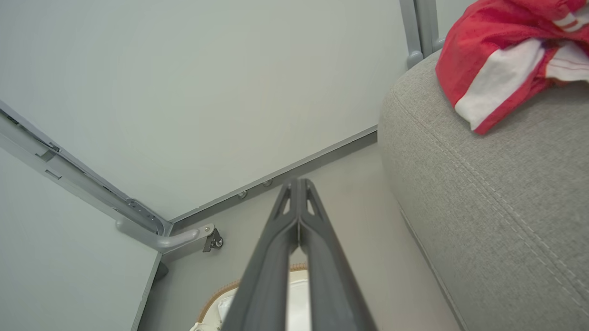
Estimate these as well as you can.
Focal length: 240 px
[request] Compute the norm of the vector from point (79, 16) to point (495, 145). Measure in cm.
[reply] 73.1
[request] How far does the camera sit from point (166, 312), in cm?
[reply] 68.4
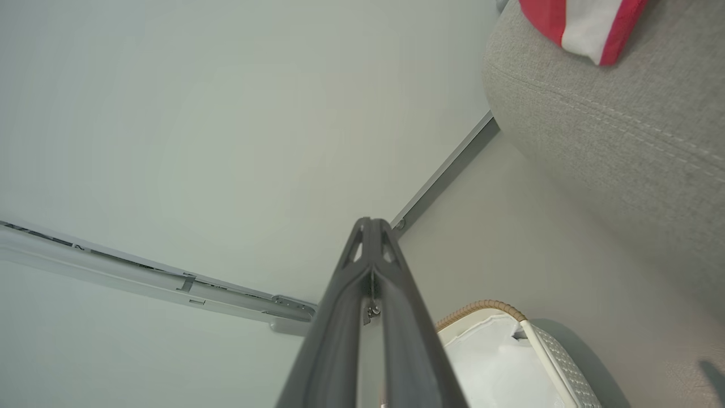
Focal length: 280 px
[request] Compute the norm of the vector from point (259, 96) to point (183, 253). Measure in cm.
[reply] 48.3
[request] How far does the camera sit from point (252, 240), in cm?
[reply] 75.8
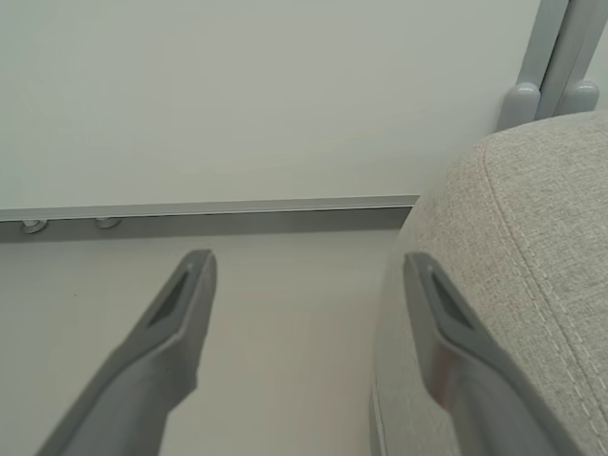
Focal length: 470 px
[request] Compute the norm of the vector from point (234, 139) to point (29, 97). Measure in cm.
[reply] 23.7
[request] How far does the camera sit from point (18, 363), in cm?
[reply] 54.2
